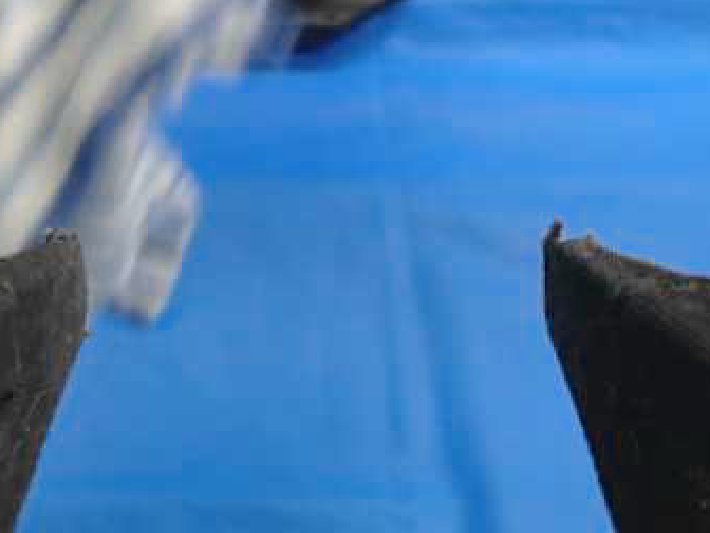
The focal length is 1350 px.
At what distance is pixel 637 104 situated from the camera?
2.292ft

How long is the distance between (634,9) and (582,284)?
639mm

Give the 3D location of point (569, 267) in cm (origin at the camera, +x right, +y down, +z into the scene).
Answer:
(2.4, 0.0, 15.4)

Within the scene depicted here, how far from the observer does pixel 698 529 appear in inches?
5.25

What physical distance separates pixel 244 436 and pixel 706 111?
32.6cm

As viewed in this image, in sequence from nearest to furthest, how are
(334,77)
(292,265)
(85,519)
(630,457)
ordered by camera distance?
(630,457) → (85,519) → (292,265) → (334,77)

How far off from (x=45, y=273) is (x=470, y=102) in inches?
22.09

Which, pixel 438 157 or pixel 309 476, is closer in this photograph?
pixel 309 476

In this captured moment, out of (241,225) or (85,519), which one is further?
(241,225)

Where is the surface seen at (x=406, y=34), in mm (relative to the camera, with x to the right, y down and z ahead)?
(29, -128, 739)

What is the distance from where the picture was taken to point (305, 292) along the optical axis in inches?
22.54

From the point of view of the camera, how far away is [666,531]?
0.437 feet

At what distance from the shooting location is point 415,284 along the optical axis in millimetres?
581

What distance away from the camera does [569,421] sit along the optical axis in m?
0.522

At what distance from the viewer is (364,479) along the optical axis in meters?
0.495

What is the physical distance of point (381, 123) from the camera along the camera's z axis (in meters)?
0.676

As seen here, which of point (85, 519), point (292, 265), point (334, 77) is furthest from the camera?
point (334, 77)

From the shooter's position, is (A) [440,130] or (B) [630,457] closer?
(B) [630,457]

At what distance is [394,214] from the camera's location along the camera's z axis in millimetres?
617

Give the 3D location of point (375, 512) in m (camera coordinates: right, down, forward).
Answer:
(0.007, 0.088, 0.484)

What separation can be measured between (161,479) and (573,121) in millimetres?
305

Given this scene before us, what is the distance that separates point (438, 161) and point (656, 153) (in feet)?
0.355

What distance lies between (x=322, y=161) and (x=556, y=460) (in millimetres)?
207
